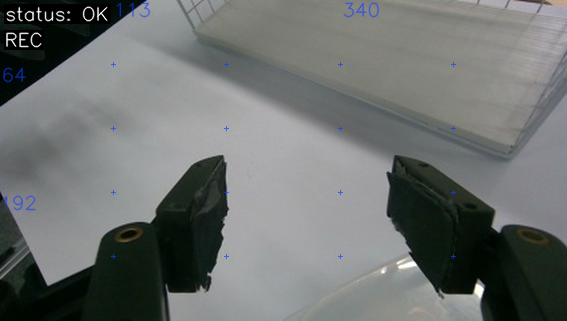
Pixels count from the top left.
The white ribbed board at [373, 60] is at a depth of 28.8 centimetres.
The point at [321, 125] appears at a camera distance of 28.0 centimetres.
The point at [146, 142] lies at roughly 32.7 centimetres from the camera.
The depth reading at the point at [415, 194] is 7.8 centimetres.
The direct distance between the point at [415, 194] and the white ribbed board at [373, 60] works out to 24.2 centimetres.
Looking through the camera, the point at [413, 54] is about 27.9 centimetres away.
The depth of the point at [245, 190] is 26.2 centimetres.
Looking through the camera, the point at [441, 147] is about 23.8 centimetres away.
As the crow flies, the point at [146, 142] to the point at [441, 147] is 29.9 centimetres.
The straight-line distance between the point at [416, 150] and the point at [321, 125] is 8.7 centimetres.
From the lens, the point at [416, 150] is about 24.2 centimetres away.
